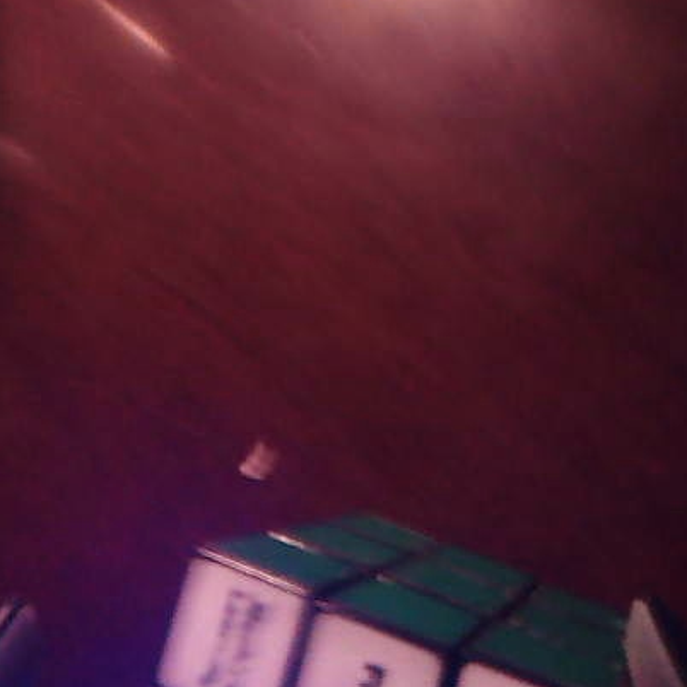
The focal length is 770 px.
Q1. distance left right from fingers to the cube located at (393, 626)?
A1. right: 0.008 meters

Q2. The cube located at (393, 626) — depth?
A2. about 0.092 meters

